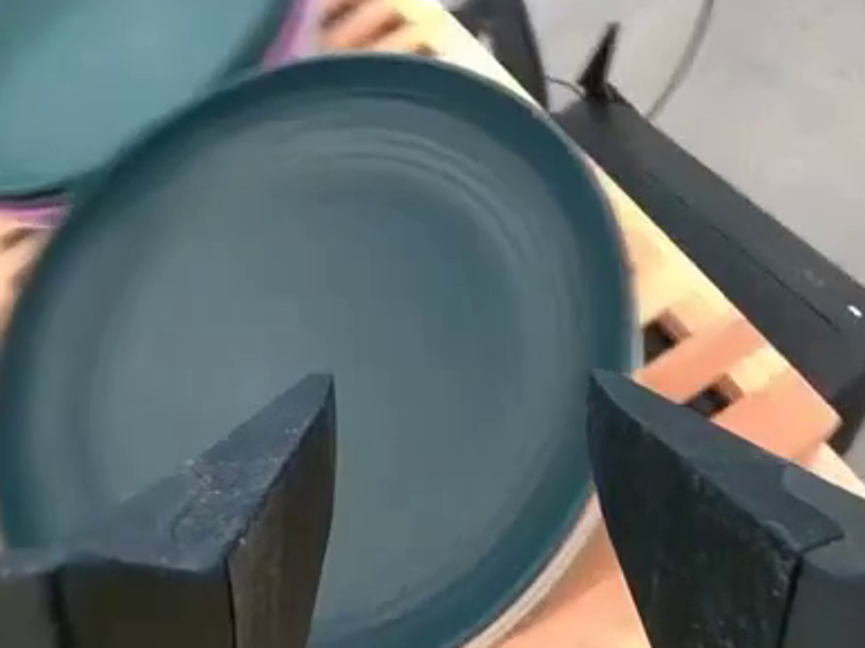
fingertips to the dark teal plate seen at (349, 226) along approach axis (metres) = 0.141
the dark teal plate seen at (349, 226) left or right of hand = left
